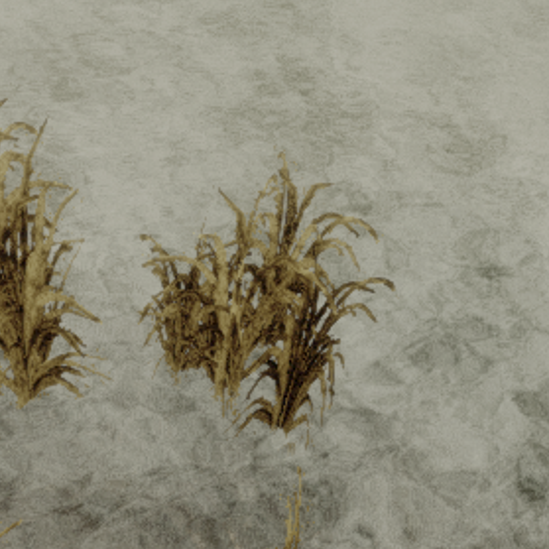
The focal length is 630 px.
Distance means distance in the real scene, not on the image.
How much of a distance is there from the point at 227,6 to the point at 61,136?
3.54 meters

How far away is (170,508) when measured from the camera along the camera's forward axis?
417 cm

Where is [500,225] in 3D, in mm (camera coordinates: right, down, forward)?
(2470, -535, 6515)

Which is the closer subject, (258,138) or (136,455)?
(136,455)

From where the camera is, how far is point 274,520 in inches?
165

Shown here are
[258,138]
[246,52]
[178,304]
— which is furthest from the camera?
[246,52]

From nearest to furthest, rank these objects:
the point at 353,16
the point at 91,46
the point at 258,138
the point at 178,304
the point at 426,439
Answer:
the point at 178,304
the point at 426,439
the point at 258,138
the point at 91,46
the point at 353,16

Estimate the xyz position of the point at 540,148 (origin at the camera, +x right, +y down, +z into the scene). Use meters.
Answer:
(3.48, -1.65, 7.68)

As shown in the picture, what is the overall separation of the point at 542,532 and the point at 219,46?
6.44m

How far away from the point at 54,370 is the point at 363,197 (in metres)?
3.41

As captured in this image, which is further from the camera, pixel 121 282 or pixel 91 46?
pixel 91 46

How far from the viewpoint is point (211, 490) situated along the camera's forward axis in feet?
14.0

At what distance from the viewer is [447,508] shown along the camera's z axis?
172 inches

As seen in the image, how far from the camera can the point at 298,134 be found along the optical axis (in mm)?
6994

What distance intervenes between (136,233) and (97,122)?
154 centimetres

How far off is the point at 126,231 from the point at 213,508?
2509mm

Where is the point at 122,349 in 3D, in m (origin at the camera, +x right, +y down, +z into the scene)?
(-1.04, 0.52, 4.89)

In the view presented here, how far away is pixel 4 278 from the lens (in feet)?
12.1

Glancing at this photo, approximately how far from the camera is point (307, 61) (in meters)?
8.07

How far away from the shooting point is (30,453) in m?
4.31

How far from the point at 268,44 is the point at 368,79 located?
1375mm

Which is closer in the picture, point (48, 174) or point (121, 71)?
point (48, 174)

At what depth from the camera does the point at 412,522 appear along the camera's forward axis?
4.27 m
